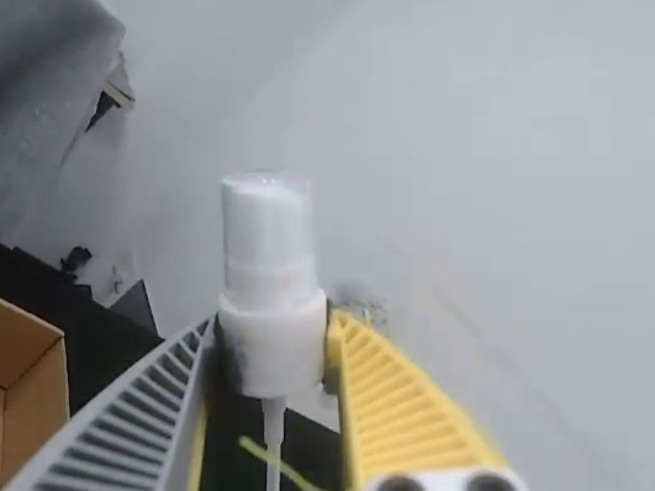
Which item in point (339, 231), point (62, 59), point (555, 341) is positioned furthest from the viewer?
point (339, 231)

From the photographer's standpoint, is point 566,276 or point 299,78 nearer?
point 566,276

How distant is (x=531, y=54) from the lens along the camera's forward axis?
80.6 centimetres

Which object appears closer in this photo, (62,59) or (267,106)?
(62,59)

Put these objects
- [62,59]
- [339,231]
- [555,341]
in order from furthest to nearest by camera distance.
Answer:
1. [339,231]
2. [555,341]
3. [62,59]

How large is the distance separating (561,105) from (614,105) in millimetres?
64

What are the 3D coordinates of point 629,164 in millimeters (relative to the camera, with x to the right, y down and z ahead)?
(364, -98, 697)

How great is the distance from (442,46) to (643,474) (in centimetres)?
63.5

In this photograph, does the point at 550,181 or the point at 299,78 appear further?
the point at 299,78

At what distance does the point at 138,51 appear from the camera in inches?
49.65

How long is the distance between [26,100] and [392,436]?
0.550 meters

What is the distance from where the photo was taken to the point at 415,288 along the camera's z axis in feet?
2.734

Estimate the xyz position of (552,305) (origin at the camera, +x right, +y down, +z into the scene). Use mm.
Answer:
(277, 73, 714)

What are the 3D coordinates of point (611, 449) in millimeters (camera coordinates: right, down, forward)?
(305, 220, 631)

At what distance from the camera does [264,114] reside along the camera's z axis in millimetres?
1065

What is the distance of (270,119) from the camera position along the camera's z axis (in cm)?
105.4

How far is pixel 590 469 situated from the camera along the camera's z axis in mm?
640

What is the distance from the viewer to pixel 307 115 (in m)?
1.005

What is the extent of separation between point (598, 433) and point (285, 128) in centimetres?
68.4

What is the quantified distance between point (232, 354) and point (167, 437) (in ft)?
0.093

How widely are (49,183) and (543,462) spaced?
24.87 inches

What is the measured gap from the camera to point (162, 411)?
0.098m

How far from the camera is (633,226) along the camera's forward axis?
0.677m
